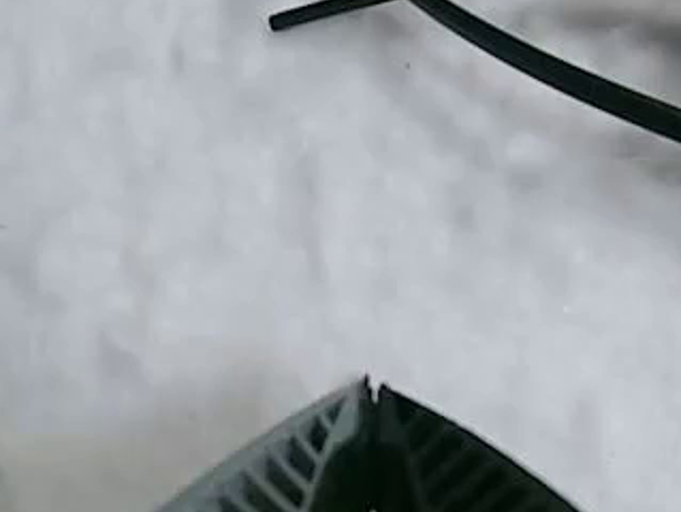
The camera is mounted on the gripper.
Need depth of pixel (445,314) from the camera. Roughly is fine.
6 in, roughly.
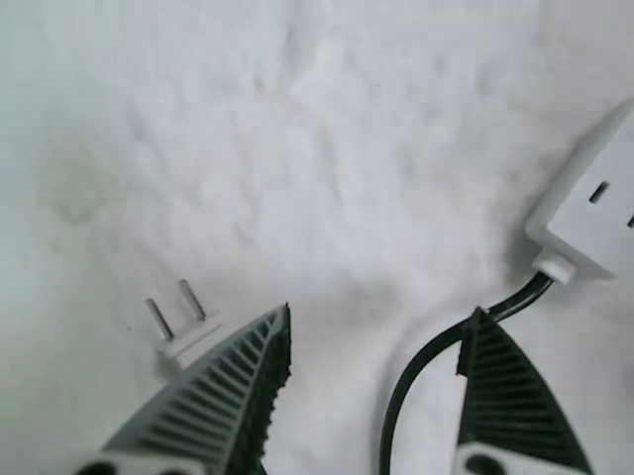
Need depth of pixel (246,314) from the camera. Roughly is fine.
6 in, roughly.
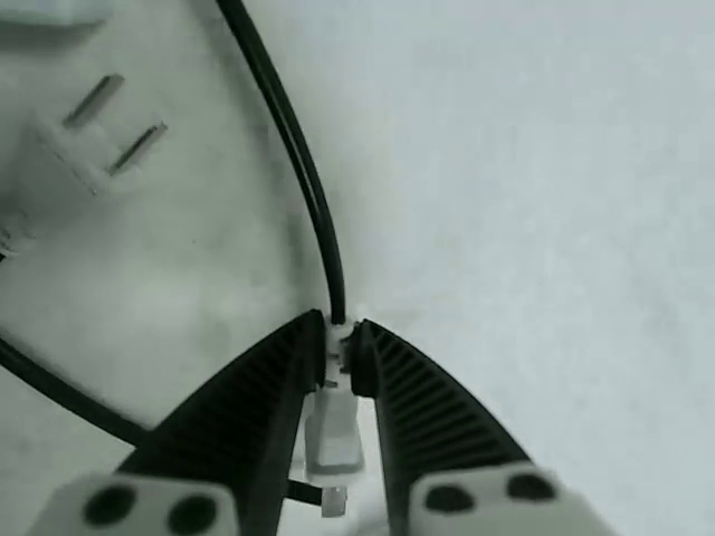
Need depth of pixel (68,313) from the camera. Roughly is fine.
5 in, roughly.
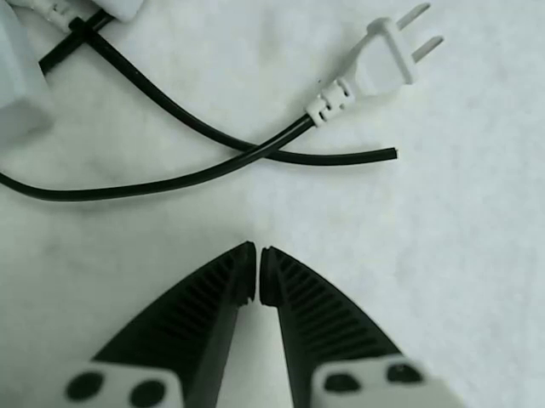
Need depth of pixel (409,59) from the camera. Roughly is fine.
5 in, roughly.
